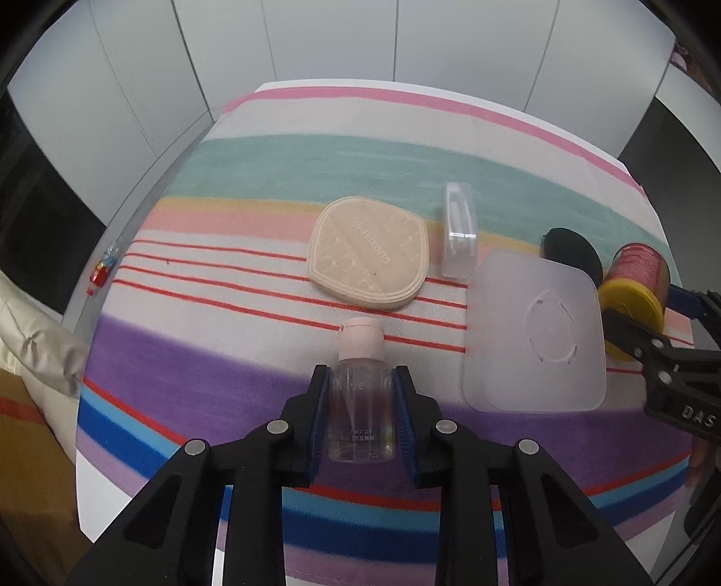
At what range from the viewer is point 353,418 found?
0.339 ft

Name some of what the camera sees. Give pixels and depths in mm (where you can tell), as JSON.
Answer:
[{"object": "striped tabletop", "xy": [280, 157], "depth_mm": 193}, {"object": "clear bottle", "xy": [360, 396]}]

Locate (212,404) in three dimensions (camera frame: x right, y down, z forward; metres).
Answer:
(-0.076, 0.052, 0.123)

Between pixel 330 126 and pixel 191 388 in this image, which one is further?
pixel 330 126

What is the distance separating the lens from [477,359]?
0.371 feet

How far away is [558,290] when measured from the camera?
0.384ft

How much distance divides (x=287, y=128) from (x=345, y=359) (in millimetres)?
219

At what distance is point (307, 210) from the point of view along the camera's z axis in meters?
0.169

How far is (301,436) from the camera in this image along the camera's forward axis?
0.075 metres

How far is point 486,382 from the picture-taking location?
4.05 inches

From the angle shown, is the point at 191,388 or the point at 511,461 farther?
the point at 191,388

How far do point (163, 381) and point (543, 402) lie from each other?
0.649 feet

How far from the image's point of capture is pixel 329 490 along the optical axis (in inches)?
4.25

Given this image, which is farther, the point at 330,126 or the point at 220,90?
the point at 220,90

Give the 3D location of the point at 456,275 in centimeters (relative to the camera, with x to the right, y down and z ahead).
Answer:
(5.0, -1.5, 13.6)

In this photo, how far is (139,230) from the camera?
17.2 cm

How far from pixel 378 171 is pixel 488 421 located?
6.87 inches

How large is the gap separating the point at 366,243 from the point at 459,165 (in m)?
0.119
